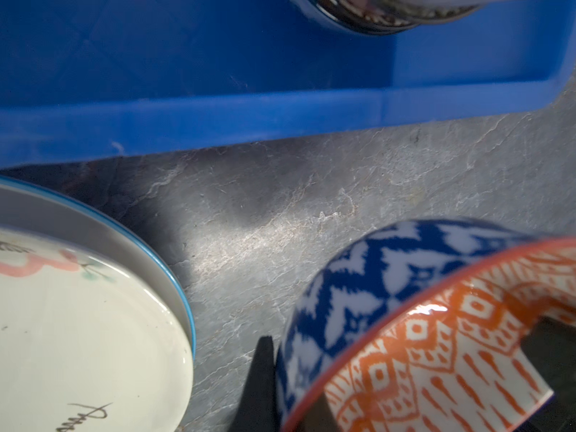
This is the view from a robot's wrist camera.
how far away is the point at [1, 402] from the camera in this shot
A) 5 inches
B) 15 inches
C) 9 inches
A
Please compute the straight-line distance between the point at [237, 241] and the point at [278, 195]. No need to be exact.
2 inches
Seen from the camera, which is farther off, the point at [237, 241] or the point at [391, 417]?
A) the point at [237, 241]
B) the point at [391, 417]
A
Estimate the camera's range to the point at [270, 273].
A) 4 inches
B) 8 inches
B
From the point at [533, 166], how far is the point at [475, 374]?
A) 22 inches
B) 12 inches
C) 4 inches
D) 7 inches
B
